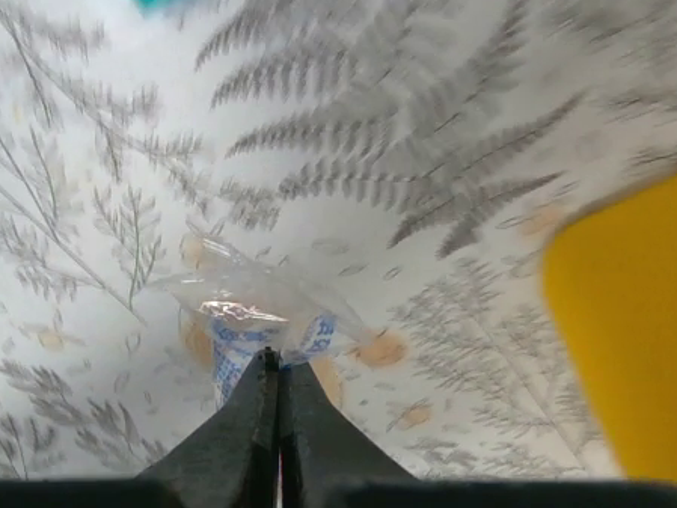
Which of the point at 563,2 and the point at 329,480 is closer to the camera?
the point at 329,480

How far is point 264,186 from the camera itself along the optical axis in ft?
0.723

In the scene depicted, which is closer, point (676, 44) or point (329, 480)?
point (329, 480)

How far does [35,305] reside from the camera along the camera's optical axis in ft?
0.799

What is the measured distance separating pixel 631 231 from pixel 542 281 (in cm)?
4.0

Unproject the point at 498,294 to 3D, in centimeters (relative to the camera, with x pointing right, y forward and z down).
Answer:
(6.0, 25.4, 1.6)

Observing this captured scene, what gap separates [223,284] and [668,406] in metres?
0.148

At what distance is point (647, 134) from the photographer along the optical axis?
0.219 m

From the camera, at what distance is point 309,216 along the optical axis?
0.749 feet

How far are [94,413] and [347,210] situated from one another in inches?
5.95

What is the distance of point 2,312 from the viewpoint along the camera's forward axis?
24.4cm

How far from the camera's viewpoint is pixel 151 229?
227 mm

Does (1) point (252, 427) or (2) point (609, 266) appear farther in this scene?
(2) point (609, 266)

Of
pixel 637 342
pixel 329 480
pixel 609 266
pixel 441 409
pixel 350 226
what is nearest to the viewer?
pixel 329 480

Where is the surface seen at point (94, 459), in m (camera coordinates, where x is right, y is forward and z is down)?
(-0.117, 0.299, 0.098)

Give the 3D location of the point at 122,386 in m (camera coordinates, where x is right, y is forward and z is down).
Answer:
(-0.093, 0.272, 0.057)

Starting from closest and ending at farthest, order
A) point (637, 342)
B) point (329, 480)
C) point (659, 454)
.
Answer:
1. point (329, 480)
2. point (659, 454)
3. point (637, 342)

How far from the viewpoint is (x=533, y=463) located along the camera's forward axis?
1.042ft

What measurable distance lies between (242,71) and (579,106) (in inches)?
4.15

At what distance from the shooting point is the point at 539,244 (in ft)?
0.792

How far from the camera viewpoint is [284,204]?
225mm

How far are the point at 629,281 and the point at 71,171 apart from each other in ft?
0.588

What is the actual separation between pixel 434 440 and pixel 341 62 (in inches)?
7.24
